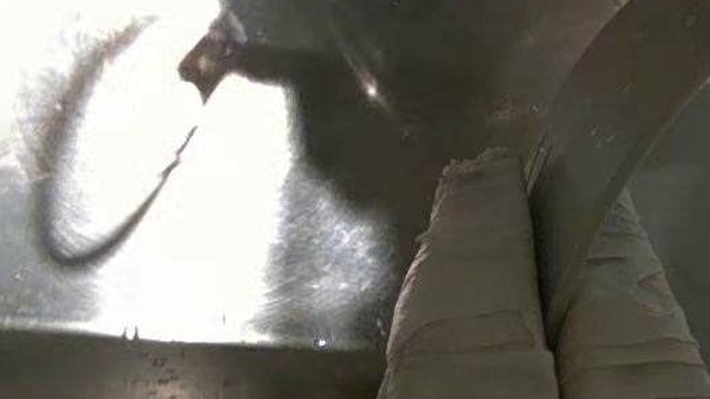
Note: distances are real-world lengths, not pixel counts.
If I drew a straight line from the spot at 298,340 to the spot at 377,320, how long would it be?
=> approx 0.029 meters
What depth would a depth sensor at the camera report for the spot at 153,318?
=> Somewhere near 0.313 meters.
I'd like the distance from the camera to the spot at 124,250.
=> I'd estimate 0.305 meters.
For the log: distance between the spot at 153,318 and the spot at 161,2?
=> About 0.109 meters apart.
distance from camera to the spot at 161,2?
=> The depth is 0.284 meters.
